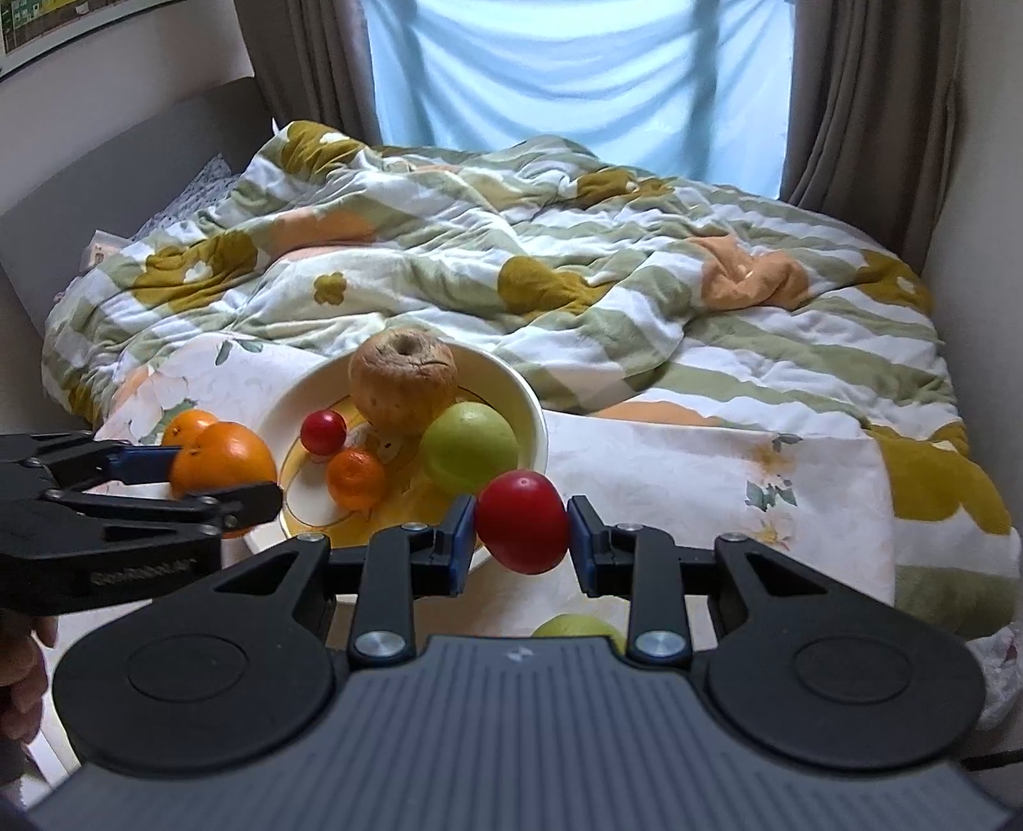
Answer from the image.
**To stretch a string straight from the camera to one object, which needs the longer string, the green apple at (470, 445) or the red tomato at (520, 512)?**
the green apple

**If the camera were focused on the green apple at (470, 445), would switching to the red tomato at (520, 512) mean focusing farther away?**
no

